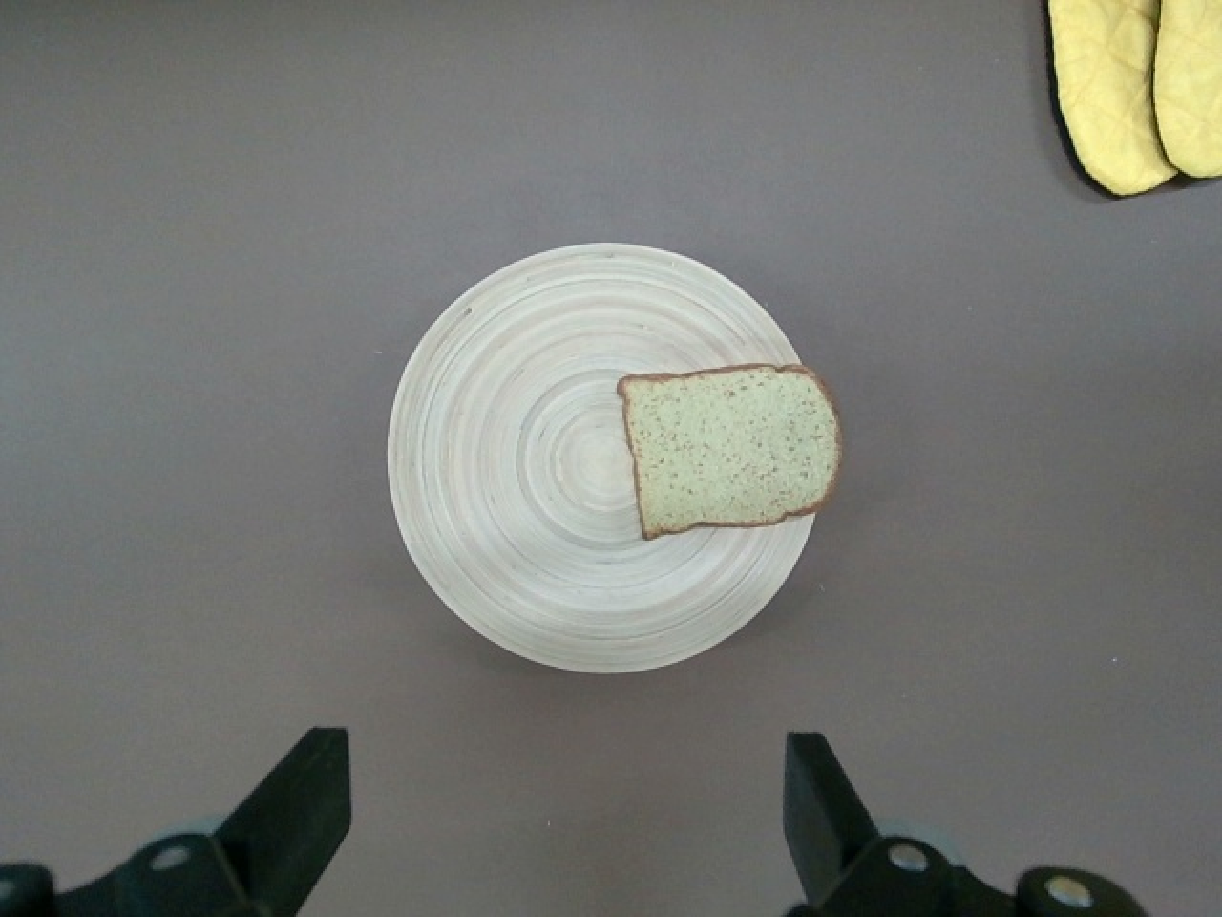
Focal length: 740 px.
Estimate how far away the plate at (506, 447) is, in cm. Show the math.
Real size ~ 30.1 cm
Opposite edges: (579, 245), (615, 671)
Size in the image = sqrt((615 - 579)**2 + (671 - 245)**2) = 428 px
Depth = focal length * real size / size in the image = 740 * 30.1 / 428 = 52.0 cm
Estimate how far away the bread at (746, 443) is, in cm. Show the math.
Real size ~ 13.9 cm
Opposite edges: (633, 457), (838, 433)
Size in the image = sqrt((838 - 633)**2 + (457 - 433)**2) = 206 px
Depth = focal length * real size / size in the image = 740 * 13.9 / 206 = 49.9 cm
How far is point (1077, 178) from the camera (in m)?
0.516
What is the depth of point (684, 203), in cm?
52.4
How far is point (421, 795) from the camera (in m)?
0.580
